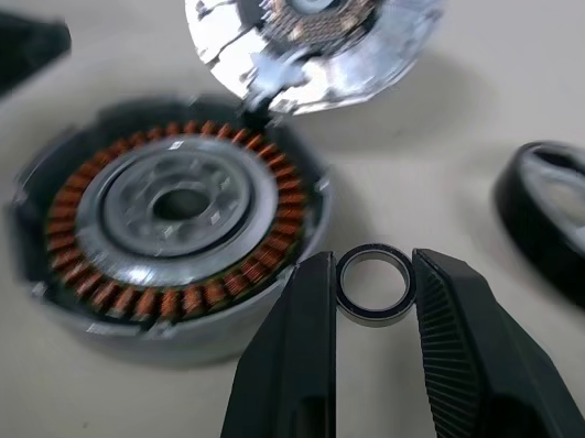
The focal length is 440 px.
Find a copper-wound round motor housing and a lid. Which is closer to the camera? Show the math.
Copper-wound round motor housing: pixel (183, 315), depth ≈ 11.4 cm
Lid: pixel (301, 32), depth ≈ 15.4 cm
Comparison: 11.4 < 15.4
Answer: copper-wound round motor housing
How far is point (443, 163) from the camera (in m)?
0.182
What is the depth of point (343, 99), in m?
0.151
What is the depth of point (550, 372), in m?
0.064
